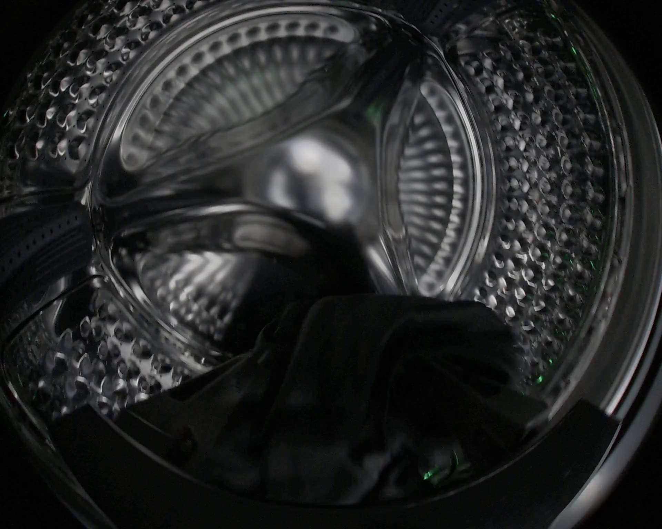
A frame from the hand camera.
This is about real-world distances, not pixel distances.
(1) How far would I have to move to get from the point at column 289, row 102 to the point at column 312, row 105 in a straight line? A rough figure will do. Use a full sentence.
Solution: Measured point to point, the point at column 289, row 102 and the point at column 312, row 105 are 2 cm apart.
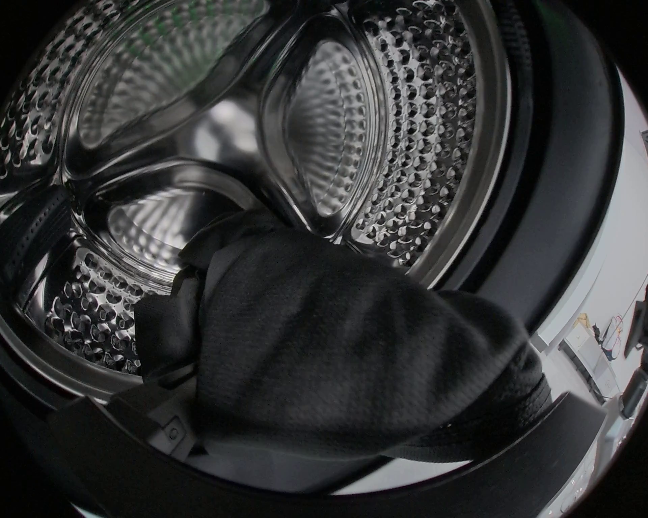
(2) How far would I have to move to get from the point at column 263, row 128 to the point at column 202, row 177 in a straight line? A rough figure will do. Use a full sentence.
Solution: Measured point to point, the point at column 263, row 128 and the point at column 202, row 177 are 9 cm apart.
